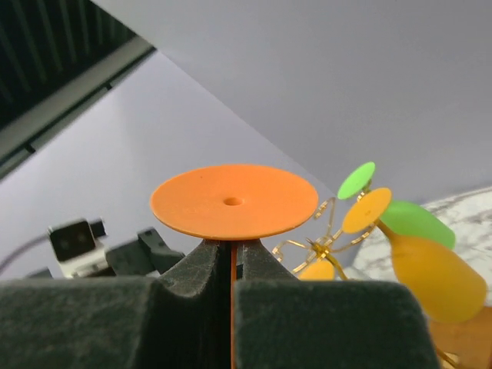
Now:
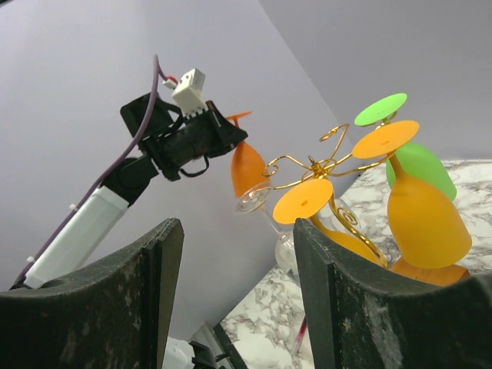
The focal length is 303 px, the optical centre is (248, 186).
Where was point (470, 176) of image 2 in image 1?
[468, 210]
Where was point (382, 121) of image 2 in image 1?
[361, 191]
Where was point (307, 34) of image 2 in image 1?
[278, 124]
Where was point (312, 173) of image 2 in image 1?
[314, 253]
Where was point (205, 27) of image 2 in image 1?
[188, 141]
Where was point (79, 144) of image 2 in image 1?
hidden
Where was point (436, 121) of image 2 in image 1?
[416, 167]
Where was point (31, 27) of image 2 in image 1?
[40, 181]
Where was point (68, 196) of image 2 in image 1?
hidden
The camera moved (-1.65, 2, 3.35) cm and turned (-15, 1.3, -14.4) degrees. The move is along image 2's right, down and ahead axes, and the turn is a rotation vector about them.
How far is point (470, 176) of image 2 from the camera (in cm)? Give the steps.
Same point in image 1: (468, 210)
Lens distortion: small
Without the rotation = (468, 210) rotated by (15, -1.3, 14.4) degrees = (453, 183)
Shift in x = 453 − 470 = -17 px
Pixels from centre = 453 − 248 = 205 px
Depth = (focal length × move right − pixels from centre × move ahead) / shift = (303 × (-1.65) − 205 × 3.35) / (-17) = (-499.95 − 686.75) / (-17) = -1186.7 / (-17) = 69.8 cm
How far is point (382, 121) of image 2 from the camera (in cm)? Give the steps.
Same point in image 1: (361, 191)
Lens distortion: small
Without the rotation = (361, 191) rotated by (15, -1.3, 14.4) degrees = (360, 139)
Shift in x = 360 − 382 = -22 px
Pixels from centre = 360 − 248 = 112 px
Depth = (focal length × move right − pixels from centre × move ahead) / shift = (303 × (-1.65) − 112 × 3.35) / (-22) = (-499.95 − 375.2) / (-22) = -875.15 / (-22) = 39.8 cm
